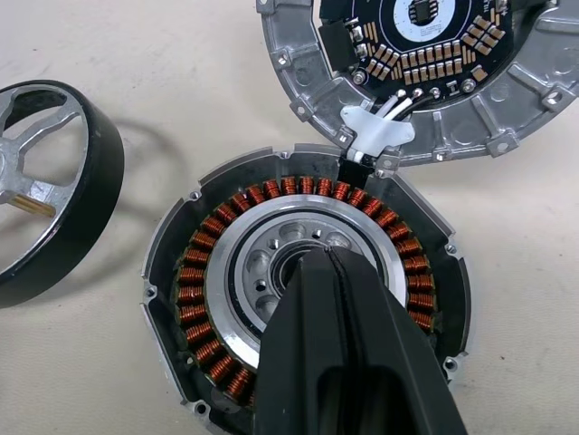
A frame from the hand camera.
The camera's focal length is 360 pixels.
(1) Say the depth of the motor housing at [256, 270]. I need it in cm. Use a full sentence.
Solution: The estimated depth of the motor housing at [256, 270] from the camera is 10.9 centimeters.
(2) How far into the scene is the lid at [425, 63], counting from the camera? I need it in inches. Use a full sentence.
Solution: The lid at [425, 63] appears at a camera distance of 4.2 inches.
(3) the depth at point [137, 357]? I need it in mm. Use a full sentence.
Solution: Measured from the camera, point [137, 357] is 122 millimeters away.
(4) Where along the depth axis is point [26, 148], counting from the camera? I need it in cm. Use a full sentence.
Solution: The distance from the camera to point [26, 148] is 12.1 centimeters.
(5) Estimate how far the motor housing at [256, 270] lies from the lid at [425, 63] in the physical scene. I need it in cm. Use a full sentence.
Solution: The lid at [425, 63] and the motor housing at [256, 270] are 8.0 centimeters apart.
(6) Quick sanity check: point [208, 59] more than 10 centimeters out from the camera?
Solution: Yes
